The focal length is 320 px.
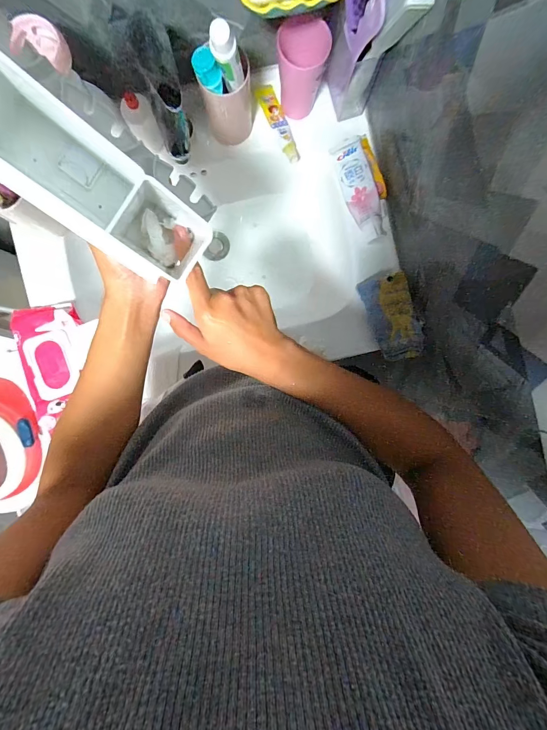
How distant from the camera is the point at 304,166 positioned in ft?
1.93

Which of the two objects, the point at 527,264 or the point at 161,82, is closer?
the point at 527,264

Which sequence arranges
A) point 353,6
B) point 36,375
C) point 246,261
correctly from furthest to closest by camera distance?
1. point 246,261
2. point 36,375
3. point 353,6

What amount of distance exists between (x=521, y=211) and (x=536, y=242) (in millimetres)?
33

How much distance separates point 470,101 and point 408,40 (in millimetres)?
150

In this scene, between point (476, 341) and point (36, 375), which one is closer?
point (476, 341)

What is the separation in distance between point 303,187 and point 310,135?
0.265 feet

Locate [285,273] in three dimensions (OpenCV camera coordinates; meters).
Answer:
(0.025, -0.185, 0.647)

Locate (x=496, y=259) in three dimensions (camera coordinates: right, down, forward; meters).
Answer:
(0.229, -0.108, 0.330)

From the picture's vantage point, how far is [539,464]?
0.33m

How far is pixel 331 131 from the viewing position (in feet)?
1.78

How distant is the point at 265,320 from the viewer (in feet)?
1.08

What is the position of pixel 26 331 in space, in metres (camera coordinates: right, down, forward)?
(-0.371, -0.050, 0.482)

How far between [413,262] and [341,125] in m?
0.27

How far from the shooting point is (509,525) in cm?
26.0

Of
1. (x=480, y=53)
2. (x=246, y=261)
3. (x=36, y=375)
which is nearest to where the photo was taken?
(x=480, y=53)

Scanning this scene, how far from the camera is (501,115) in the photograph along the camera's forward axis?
29.0cm

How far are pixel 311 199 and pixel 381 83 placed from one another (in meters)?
0.19

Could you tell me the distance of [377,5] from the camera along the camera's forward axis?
1.090 feet

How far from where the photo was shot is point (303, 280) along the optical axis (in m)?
0.64

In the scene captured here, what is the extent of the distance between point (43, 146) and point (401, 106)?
0.43 m

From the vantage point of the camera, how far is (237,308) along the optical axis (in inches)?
12.45

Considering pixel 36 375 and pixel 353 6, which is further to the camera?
pixel 36 375
